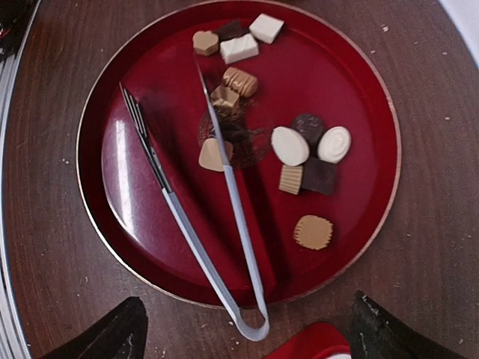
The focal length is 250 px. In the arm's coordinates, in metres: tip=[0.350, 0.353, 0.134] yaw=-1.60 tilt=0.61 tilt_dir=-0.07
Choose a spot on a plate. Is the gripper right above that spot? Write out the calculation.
Plate: pixel (313, 71)
Going straight down, the gripper lands at: (243, 269)
Error right in the picture ≈ 0.075 m
Error up in the picture ≈ 0.187 m
Picture right, in the arm's axes = (cos(yaw), sin(yaw)) = (cos(-1.60), sin(-1.60)) = (-0.029, -1.000)
Picture up, in the arm's axes = (-sin(yaw), cos(yaw)) = (1.000, -0.029)
Move = error right * picture right + error up * picture up = 0.075 * (-0.029, -1.000) + 0.187 * (1.000, -0.029) = (0.185, -0.080) m
Target = tip + move = (0.350, 0.353) + (0.185, -0.080) = (0.535, 0.273) m
Distance to move = sqrt(0.185^2 + (-0.080)^2) = 0.202 m
Lined up (within 0.02 m)? 0.202 >= 0.02, so no
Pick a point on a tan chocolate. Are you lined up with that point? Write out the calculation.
Tan chocolate: pixel (238, 80)
Going straight down, the gripper lands at: (243, 269)
Error right in the picture ≈ -0.003 m
Error up in the picture ≈ 0.163 m
Picture right, in the arm's axes = (cos(yaw), sin(yaw)) = (cos(-1.60), sin(-1.60)) = (-0.029, -1.000)
Picture up, in the arm's axes = (-sin(yaw), cos(yaw)) = (1.000, -0.029)
Move = error right * picture right + error up * picture up = -0.003 * (-0.029, -1.000) + 0.163 * (1.000, -0.029) = (0.163, -0.002) m
Target = tip + move = (0.350, 0.353) + (0.163, -0.002) = (0.513, 0.351) m
Distance to move = sqrt(0.163^2 + (-0.002)^2) = 0.163 m
Lined up (within 0.02 m)? 0.163 >= 0.02, so no
